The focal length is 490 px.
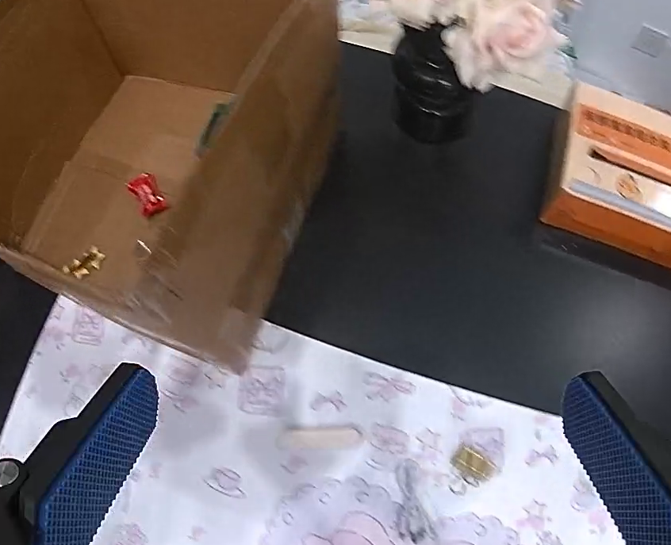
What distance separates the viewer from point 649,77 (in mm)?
1087

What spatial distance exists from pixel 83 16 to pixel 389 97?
1.113ft

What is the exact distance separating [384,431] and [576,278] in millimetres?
222

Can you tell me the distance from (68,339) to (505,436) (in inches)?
15.82

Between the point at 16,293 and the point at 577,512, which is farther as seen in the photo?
the point at 16,293

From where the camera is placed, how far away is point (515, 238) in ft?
1.412

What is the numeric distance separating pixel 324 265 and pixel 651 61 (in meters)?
1.197

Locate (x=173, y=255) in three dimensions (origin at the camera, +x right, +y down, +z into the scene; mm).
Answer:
(-77, -8, 225)

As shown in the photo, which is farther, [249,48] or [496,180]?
[496,180]

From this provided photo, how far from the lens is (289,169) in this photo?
33.6 cm

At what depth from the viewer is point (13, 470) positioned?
0.232 feet

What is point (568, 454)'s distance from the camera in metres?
0.362

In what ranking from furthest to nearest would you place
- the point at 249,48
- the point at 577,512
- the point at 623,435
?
the point at 249,48, the point at 577,512, the point at 623,435

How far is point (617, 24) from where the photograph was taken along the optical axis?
98.8cm

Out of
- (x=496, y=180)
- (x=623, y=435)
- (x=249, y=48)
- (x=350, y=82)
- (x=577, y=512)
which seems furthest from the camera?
(x=350, y=82)

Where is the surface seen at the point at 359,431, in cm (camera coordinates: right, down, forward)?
(1.8, 12.8, 37.9)

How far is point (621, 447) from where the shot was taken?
0.265 feet

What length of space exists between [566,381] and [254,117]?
0.329 m

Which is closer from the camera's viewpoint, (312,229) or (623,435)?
(623,435)

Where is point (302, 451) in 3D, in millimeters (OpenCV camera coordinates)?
(-27, 145, 378)

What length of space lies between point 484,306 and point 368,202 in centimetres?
14.2

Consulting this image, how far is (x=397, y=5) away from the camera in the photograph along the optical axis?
0.977ft

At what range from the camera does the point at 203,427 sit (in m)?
0.387
